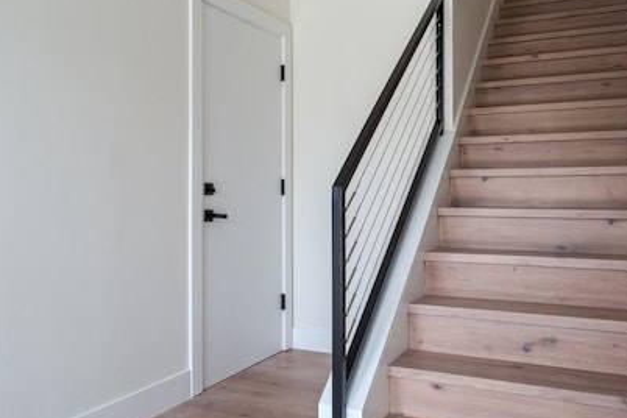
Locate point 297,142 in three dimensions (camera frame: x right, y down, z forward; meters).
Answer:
(-0.11, -0.43, 3.89)

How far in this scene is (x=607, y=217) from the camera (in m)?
2.49

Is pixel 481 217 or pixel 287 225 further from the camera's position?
pixel 287 225

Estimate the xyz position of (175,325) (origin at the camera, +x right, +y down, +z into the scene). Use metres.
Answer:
(-0.65, 0.55, 2.84)

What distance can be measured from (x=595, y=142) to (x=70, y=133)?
2.34 m

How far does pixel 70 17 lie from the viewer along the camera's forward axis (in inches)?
87.5

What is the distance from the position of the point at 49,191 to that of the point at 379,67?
2199 millimetres

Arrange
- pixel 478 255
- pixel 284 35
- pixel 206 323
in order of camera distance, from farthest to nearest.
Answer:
1. pixel 284 35
2. pixel 206 323
3. pixel 478 255

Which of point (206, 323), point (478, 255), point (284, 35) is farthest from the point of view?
point (284, 35)

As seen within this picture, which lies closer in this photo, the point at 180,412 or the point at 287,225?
the point at 180,412

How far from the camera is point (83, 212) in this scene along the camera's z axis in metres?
2.31

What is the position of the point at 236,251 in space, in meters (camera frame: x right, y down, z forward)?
(-0.43, 0.24, 3.34)

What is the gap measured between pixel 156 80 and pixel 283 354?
1886 millimetres

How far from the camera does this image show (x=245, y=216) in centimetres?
342

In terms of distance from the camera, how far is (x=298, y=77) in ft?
12.7

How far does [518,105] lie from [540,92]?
17 centimetres

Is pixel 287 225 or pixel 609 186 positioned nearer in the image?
pixel 609 186

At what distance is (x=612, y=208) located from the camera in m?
2.68

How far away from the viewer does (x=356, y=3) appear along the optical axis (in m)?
3.75

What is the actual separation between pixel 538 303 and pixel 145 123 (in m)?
1.76

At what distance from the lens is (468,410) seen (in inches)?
81.5

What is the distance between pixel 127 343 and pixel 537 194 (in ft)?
6.29

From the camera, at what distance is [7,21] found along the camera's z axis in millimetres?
1973
